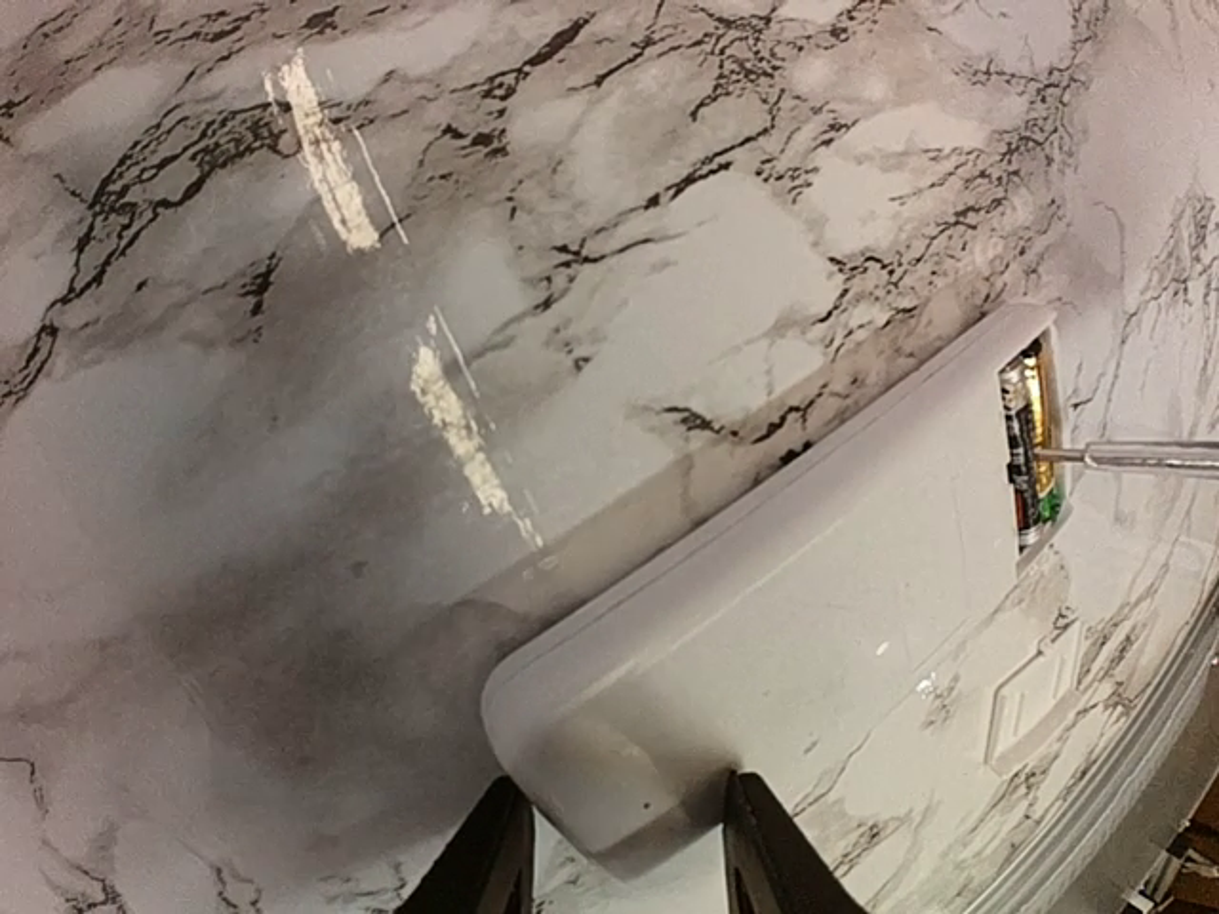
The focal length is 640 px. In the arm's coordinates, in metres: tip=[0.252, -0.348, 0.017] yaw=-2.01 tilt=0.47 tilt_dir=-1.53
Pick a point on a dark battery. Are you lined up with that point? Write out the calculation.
Dark battery: pixel (1018, 404)
Spot straight below the gripper: (628, 804)
Error right in the image ≈ 0.080 m
Error up in the image ≈ 0.060 m
Image right, in the arm's axes = (cos(yaw), sin(yaw)) = (cos(-2.01), sin(-2.01)) = (-0.425, -0.905)
Image up, in the arm's axes = (-sin(yaw), cos(yaw)) = (0.905, -0.425)
Move = error right × image right + error up × image up = 0.080 × (-0.425, -0.905) + 0.060 × (0.905, -0.425) = (0.020, -0.098) m
Target = tip + move = (0.252, -0.348) + (0.020, -0.098) = (0.272, -0.446) m
Distance to move = √(0.020² + (-0.098)²) = 0.100 m
Lined up (within 0.02 m)? 0.100 ≥ 0.02, so no
